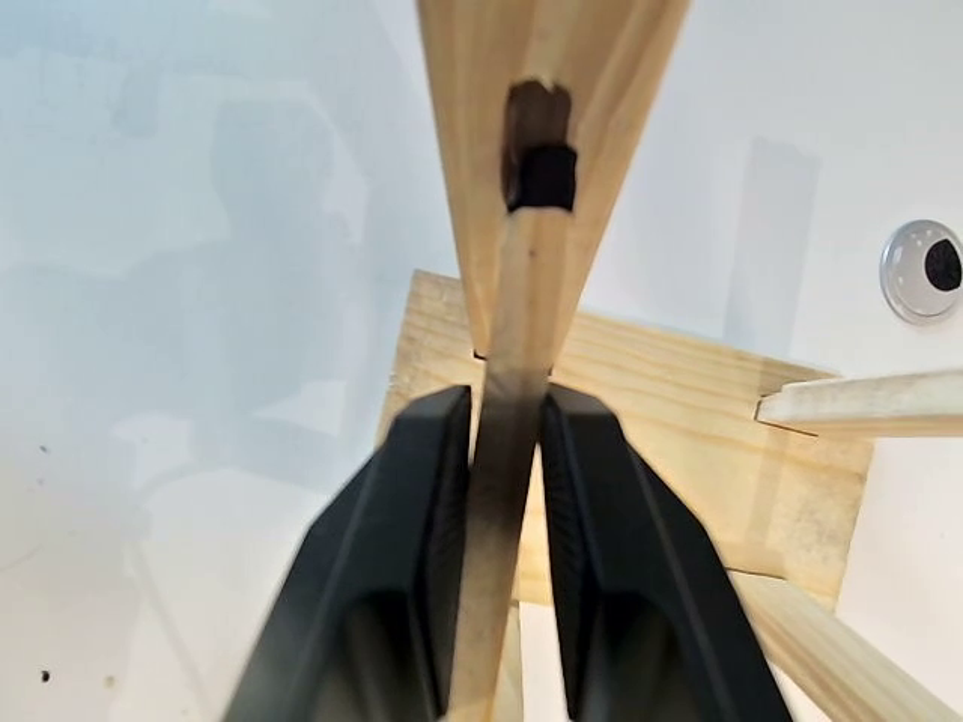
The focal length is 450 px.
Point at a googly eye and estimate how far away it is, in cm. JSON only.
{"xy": [933, 273], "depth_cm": 25.2}
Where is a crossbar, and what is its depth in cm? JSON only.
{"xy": [506, 421], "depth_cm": 8.9}
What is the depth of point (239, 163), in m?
0.199
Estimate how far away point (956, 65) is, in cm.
25.3
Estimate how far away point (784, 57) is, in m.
0.236
